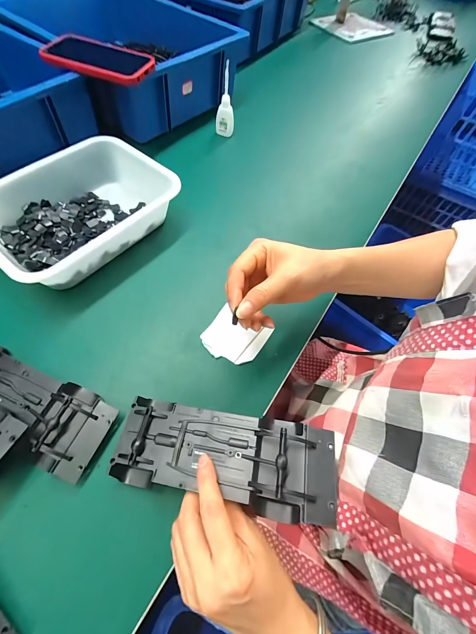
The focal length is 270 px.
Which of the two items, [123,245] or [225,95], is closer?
[123,245]

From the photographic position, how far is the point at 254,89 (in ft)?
2.832

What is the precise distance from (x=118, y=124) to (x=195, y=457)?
1.908 feet

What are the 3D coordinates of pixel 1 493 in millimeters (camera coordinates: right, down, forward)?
(-221, 164, 239)

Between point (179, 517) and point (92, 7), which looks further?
point (92, 7)

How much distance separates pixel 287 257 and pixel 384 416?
167mm

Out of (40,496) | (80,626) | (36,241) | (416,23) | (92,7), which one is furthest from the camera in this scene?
(416,23)

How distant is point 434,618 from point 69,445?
11.62 inches

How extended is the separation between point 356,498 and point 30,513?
0.288 metres

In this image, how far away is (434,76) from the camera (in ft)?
2.845

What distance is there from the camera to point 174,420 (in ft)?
0.852

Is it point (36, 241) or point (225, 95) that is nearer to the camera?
point (36, 241)

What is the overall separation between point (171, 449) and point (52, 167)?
16.71 inches

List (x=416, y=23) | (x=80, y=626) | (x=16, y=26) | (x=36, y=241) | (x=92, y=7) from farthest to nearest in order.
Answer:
1. (x=416, y=23)
2. (x=92, y=7)
3. (x=16, y=26)
4. (x=36, y=241)
5. (x=80, y=626)

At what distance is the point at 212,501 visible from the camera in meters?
0.204

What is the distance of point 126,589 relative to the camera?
0.216 metres

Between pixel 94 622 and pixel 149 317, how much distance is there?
280 mm

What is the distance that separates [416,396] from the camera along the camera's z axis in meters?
0.227

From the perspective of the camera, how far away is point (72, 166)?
1.306 feet

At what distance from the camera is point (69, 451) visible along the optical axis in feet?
0.818

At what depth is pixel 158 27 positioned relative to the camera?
2.307 feet

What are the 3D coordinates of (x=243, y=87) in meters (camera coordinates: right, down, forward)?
(0.010, -0.680, 0.818)

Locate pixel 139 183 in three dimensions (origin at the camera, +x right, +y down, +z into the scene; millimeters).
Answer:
(-159, -211, 424)
